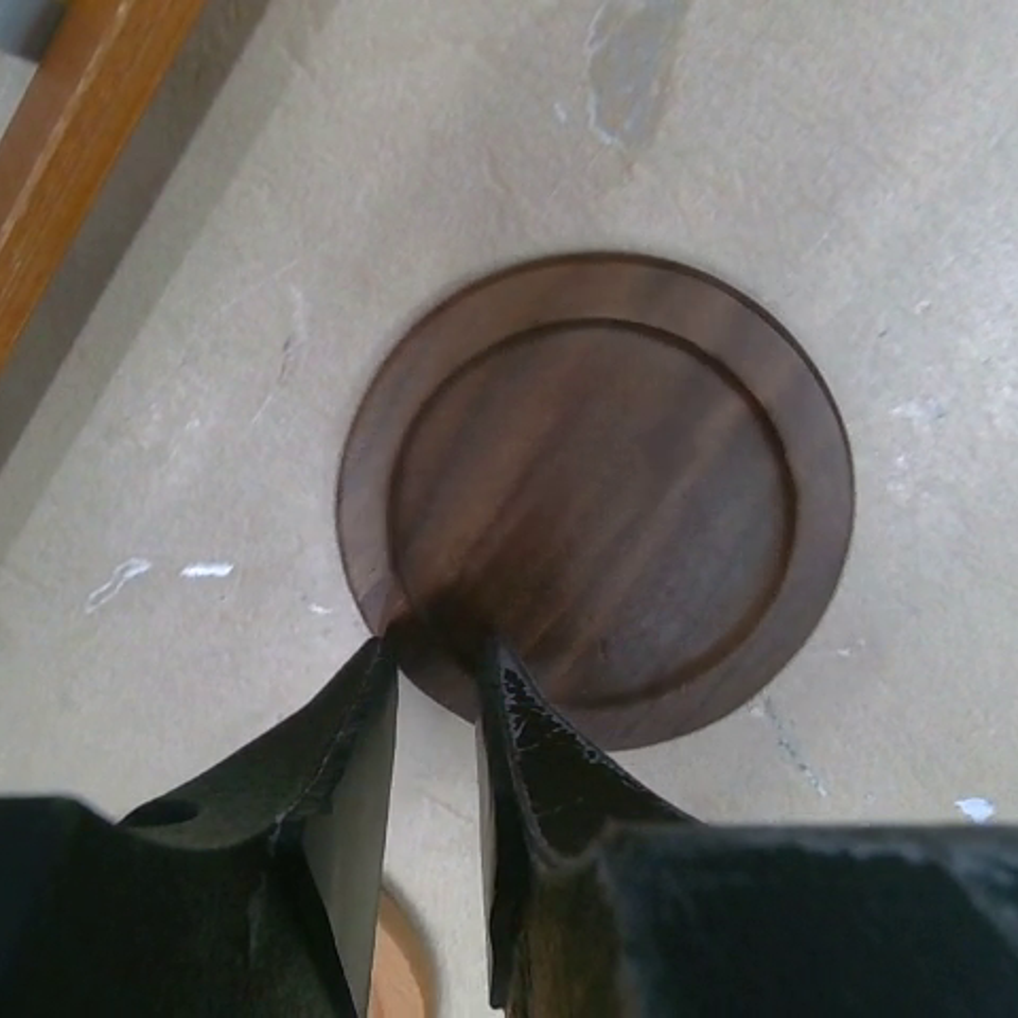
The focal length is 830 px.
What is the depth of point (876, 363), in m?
0.14
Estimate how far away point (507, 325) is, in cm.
13.5
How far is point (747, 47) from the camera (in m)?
0.13
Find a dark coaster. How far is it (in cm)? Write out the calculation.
Pixel: (594, 471)
Edges: (348, 442), (846, 550)
Apparent size = √((846 − 348)² + (550 − 442)²) = 510 px
True size ≈ 9.0 cm
Depth = focal length × true size ÷ apparent size = 830 × 9.0 ÷ 510 = 14.6 cm
